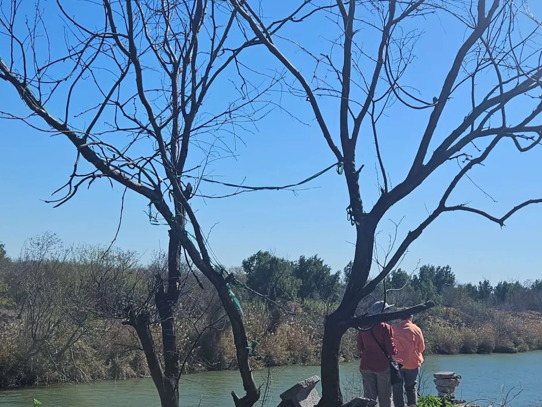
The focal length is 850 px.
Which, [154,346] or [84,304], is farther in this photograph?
[84,304]

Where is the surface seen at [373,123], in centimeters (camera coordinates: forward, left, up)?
(378, -46, 36)

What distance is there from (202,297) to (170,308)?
6.73 metres

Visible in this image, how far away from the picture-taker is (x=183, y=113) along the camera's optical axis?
4181 millimetres

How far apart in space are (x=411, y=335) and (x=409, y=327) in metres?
0.11

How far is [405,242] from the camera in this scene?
3.62 m

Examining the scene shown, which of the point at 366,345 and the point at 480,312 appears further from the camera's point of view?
the point at 480,312

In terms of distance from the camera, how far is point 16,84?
349 centimetres

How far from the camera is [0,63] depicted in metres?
3.53

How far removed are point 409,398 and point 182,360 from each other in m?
8.71

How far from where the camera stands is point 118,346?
27.4 m

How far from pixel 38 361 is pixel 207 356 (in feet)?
16.7

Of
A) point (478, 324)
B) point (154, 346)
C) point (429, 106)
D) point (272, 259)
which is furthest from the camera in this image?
point (478, 324)

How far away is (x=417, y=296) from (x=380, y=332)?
13.9 meters

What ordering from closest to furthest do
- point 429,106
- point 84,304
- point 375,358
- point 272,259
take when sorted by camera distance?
point 429,106 → point 272,259 → point 375,358 → point 84,304

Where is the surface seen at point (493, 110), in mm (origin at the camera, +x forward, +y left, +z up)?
(3534, -943, 393)

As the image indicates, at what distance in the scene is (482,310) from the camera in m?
43.8

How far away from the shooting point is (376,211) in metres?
3.55

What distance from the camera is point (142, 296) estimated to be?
5.41 m

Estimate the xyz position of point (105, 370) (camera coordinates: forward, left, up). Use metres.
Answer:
(27.13, 5.14, -5.22)

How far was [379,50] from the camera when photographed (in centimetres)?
374

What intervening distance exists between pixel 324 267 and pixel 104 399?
1532cm

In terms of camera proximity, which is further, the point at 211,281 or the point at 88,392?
the point at 88,392
